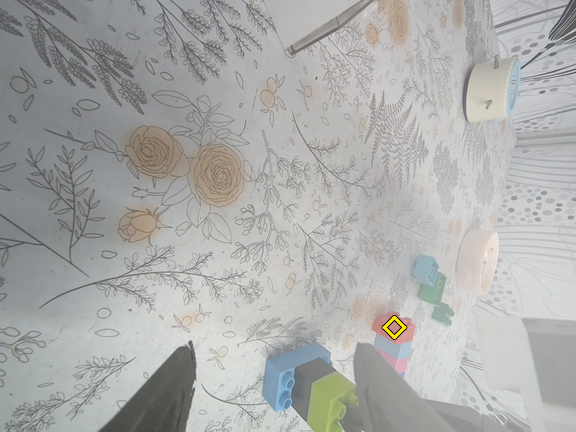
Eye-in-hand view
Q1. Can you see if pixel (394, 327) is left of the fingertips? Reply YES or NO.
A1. NO.

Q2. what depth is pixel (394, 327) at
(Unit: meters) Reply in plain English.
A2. About 0.30 m from the camera.

